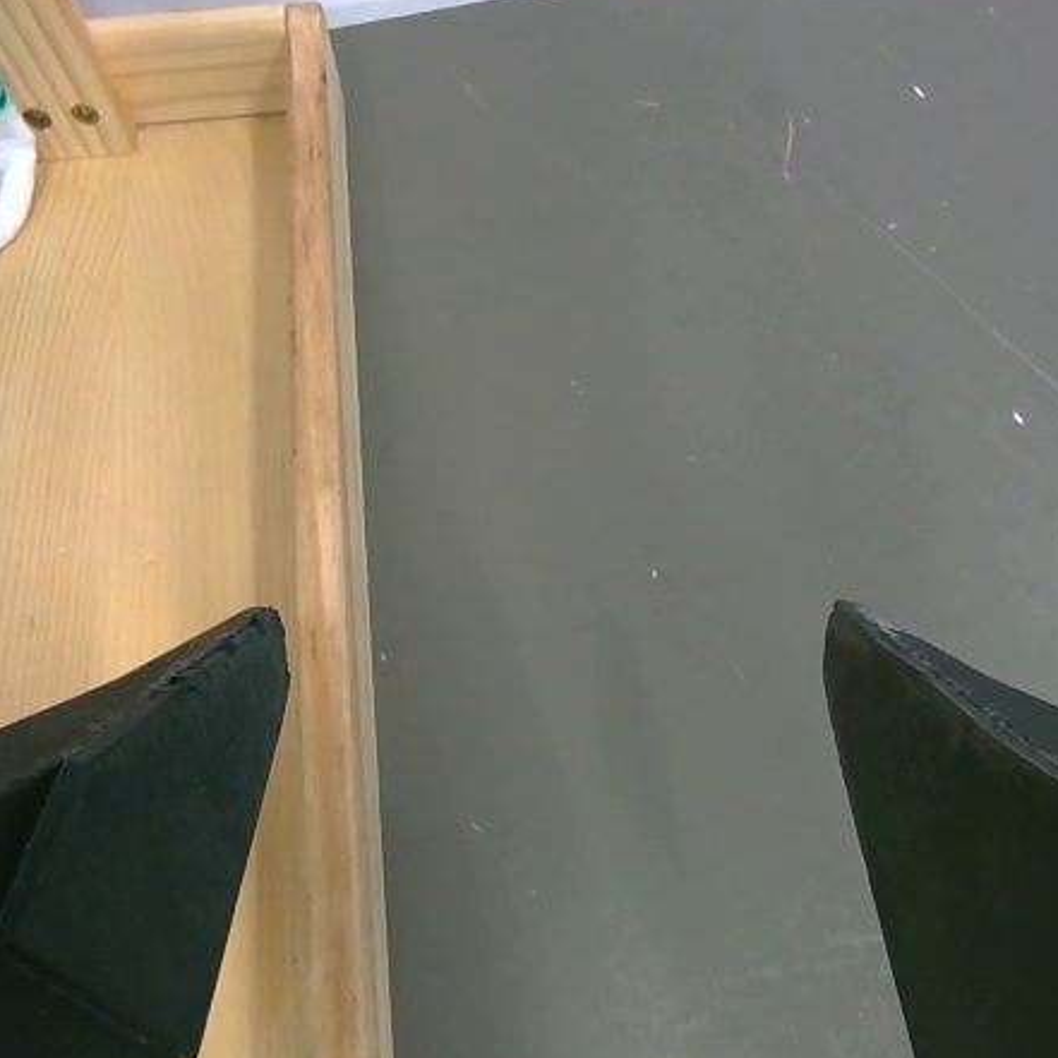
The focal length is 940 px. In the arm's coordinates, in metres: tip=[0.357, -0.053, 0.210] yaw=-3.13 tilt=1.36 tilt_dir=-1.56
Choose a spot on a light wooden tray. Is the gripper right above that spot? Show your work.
Light wooden tray: at (39, 469)
Going straight down, the gripper lands at: (552, 827)
Error right in the picture ≈ -0.203 m
Error up in the picture ≈ 0.131 m
Picture right, in the arm's axes = (cos(yaw), sin(yaw)) = (cos(-3.13), sin(-3.13)) = (-1.000, -0.012)
Picture up, in the arm's axes = (-sin(yaw), cos(yaw)) = (0.012, -1.000)
Move = error right × picture right + error up × picture up = -0.203 × (-1.000, -0.012) + 0.131 × (0.012, -1.000) = (0.205, -0.129) m
Goal = tip + move = (0.357, -0.053) + (0.205, -0.129) = (0.562, -0.182) m
Length of the move = √(0.205² + (-0.129)²) = 0.242 m
Lined up (within 0.02 m)? 0.242 ≥ 0.02, so no
